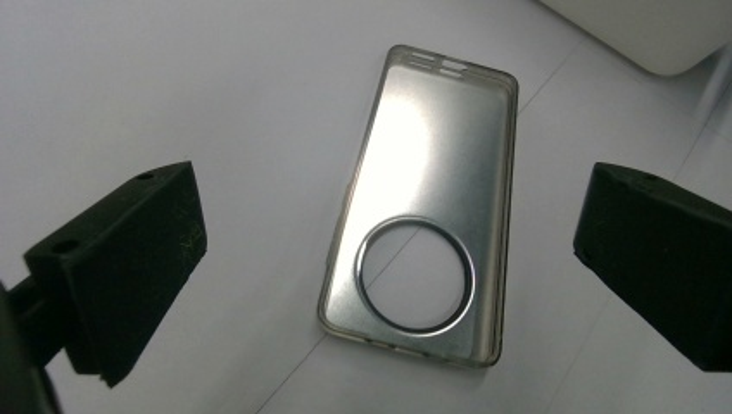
1. How far does the spot at pixel (x=230, y=166) sit from the phone case at (x=423, y=233) (cm)? A rough figure will do.
10 cm.
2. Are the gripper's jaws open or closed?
Open
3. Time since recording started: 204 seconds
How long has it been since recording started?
It has been 204 seconds since recording started.
4. For this photo, is the spot at pixel (x=197, y=392) or the spot at pixel (x=2, y=166) closer to the camera?
The spot at pixel (x=197, y=392).
5. Need depth of the spot at pixel (x=580, y=278) from the camera. Give it in cm. A rough figure will do.
18 cm.
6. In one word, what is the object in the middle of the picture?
Case
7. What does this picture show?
A clear phone case with a silvery back and a round hole lies on a pale surface between two dark gripper jaws.
8. How far is the phone case at (x=423, y=233) from me, looking through this camera (cm)? A rough figure will do.
18 cm.
